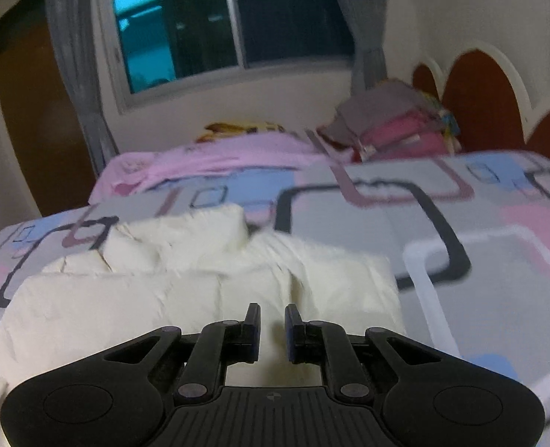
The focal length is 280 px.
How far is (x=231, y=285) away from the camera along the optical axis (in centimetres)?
22.8

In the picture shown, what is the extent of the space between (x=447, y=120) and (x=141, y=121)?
6.131 feet

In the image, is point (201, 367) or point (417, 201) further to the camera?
point (417, 201)

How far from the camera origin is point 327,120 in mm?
1772

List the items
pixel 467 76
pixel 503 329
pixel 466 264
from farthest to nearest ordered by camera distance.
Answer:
pixel 467 76, pixel 466 264, pixel 503 329

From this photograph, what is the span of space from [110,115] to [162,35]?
0.669 m

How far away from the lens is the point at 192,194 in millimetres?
531

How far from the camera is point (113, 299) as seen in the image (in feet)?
0.798

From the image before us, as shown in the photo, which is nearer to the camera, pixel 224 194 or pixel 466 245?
pixel 466 245

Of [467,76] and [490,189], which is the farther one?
[467,76]

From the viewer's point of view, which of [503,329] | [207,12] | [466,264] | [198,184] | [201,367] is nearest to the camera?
[201,367]

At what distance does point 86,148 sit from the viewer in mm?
1680

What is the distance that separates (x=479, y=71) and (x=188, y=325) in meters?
1.499

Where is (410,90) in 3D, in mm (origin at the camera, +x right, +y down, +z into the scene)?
(740, -742, 1267)

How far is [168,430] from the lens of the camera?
0.128ft

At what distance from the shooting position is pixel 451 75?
1122 mm

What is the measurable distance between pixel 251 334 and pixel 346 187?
0.408 m

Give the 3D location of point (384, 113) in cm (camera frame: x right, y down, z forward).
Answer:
(53.9, -55.6, 123.0)

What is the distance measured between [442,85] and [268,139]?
4.003ft

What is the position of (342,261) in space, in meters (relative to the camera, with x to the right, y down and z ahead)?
(0.065, 0.037, 0.262)

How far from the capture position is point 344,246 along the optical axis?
34.1cm

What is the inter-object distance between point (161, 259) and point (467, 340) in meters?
0.362

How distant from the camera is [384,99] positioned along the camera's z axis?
4.277ft
